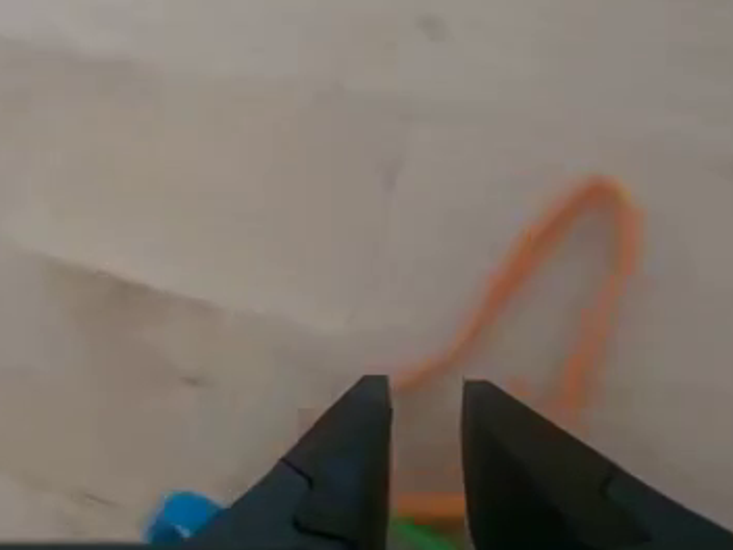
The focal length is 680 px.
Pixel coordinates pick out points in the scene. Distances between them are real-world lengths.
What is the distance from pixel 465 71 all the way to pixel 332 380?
6.7 centimetres

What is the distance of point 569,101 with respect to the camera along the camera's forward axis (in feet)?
0.427

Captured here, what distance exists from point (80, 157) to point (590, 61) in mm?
112

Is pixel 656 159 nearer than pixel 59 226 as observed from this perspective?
Yes

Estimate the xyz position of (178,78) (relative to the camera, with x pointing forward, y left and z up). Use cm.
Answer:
(15.1, 4.2, 4.4)

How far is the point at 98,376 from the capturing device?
0.144 meters

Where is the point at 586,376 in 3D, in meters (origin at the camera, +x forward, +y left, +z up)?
(0.121, -0.040, -0.018)

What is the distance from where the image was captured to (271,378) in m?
0.135

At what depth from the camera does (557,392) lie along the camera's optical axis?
122mm

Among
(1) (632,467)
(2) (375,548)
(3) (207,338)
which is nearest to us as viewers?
(2) (375,548)

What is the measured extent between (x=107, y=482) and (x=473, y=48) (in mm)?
117

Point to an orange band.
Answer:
(552, 305)

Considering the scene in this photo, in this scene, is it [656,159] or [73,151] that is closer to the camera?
[656,159]

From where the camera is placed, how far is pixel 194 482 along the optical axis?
0.135 m

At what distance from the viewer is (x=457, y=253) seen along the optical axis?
130mm

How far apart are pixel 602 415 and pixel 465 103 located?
0.065 m

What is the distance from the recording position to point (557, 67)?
0.432 feet

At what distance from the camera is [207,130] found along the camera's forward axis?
147mm
